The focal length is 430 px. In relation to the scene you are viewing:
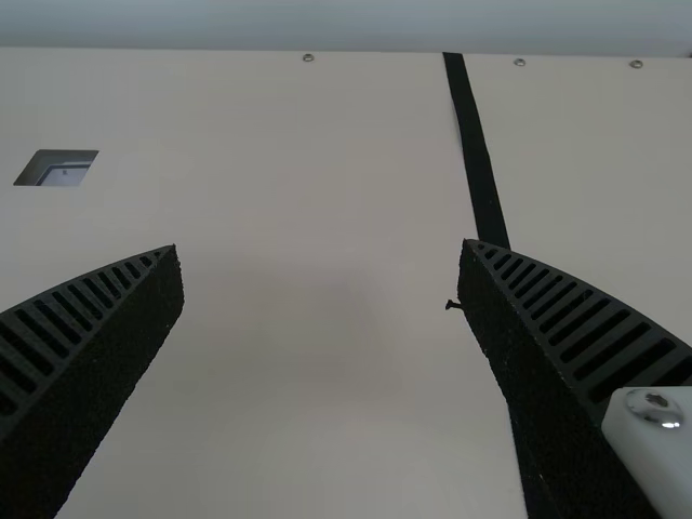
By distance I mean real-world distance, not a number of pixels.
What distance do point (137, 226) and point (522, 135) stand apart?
373 mm

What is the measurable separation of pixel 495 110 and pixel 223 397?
388 mm

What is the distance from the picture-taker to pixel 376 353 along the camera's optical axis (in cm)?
28.6

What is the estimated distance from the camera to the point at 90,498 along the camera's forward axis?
23.4cm

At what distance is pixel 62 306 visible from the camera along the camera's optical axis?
0.088m

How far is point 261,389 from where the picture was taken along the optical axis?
27.1 centimetres

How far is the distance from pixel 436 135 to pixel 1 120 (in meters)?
0.458

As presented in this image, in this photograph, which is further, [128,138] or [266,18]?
[266,18]

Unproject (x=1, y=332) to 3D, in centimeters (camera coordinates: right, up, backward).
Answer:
(-6.5, -1.4, -7.9)

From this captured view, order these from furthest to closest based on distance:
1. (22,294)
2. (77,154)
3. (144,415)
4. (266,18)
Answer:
(266,18) > (77,154) > (22,294) > (144,415)

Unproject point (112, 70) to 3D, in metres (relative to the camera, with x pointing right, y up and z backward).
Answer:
(-0.282, 0.227, -0.506)

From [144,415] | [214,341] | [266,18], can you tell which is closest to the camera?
[144,415]

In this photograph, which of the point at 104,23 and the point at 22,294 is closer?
the point at 22,294

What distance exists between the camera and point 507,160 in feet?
1.318

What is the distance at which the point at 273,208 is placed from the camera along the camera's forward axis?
14.45 inches

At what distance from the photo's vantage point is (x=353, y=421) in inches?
10.21

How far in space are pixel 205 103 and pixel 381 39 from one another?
0.250 m

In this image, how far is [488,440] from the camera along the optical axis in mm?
252

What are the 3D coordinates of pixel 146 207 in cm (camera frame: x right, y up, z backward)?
(-17.5, 4.5, -36.9)

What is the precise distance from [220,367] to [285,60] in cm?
39.4

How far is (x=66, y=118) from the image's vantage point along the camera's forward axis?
44.9 centimetres

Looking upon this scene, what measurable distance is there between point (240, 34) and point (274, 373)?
47.4 centimetres

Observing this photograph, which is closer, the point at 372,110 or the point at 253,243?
the point at 253,243
